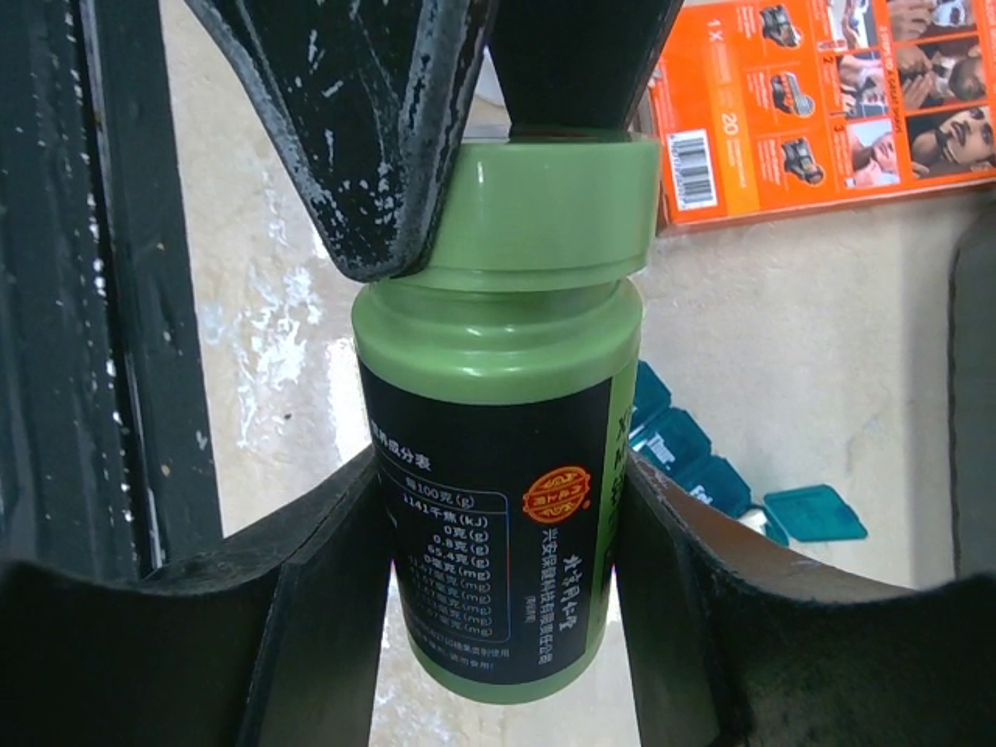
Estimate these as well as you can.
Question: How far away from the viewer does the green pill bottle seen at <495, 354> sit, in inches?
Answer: approximately 3.5 inches

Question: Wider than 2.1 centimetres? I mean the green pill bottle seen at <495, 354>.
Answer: yes

